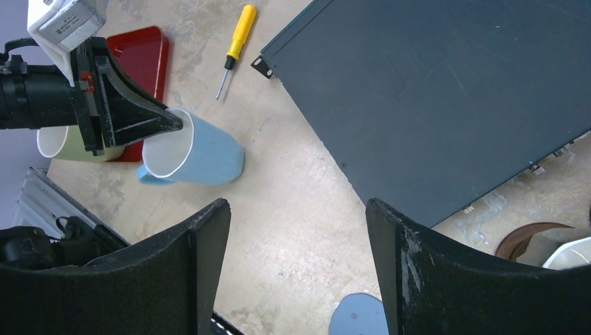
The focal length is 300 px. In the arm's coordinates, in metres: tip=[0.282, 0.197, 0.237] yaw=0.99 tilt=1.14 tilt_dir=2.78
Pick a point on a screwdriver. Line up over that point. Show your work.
Screwdriver: pixel (242, 33)
Going straight down, the gripper lands at: (383, 219)
Error right in the picture ≈ -0.180 m
Error up in the picture ≈ 0.272 m
Picture right, in the arm's axes = (cos(yaw), sin(yaw)) = (cos(0.99), sin(0.99)) = (0.549, 0.836)
Picture up, in the arm's axes = (-sin(yaw), cos(yaw)) = (-0.836, 0.549)
Move = error right · picture right + error up · picture up = -0.180 · (0.549, 0.836) + 0.272 · (-0.836, 0.549) = (-0.326, -0.001) m
Goal = tip + move = (0.282, 0.197) + (-0.326, -0.001) = (-0.044, 0.196) m
Length of the move = √((-0.326)² + (-0.001)²) = 0.326 m
Lined up before the move (within 0.02 m)? 0.326 ≥ 0.02, so no
